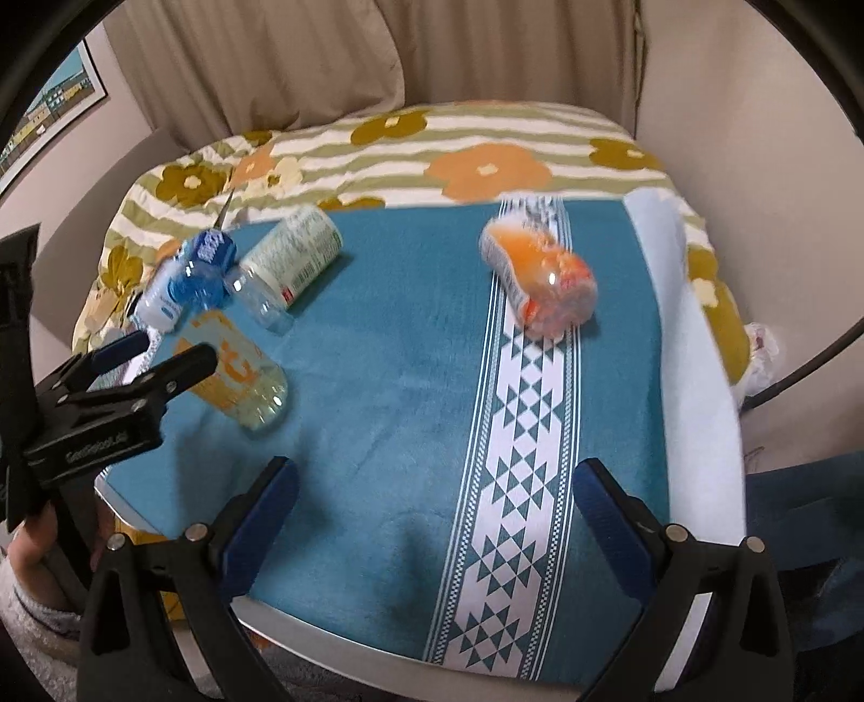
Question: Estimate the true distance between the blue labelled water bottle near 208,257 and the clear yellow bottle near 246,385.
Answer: 0.195 m

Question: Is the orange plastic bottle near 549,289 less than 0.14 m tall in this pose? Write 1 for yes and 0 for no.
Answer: 1

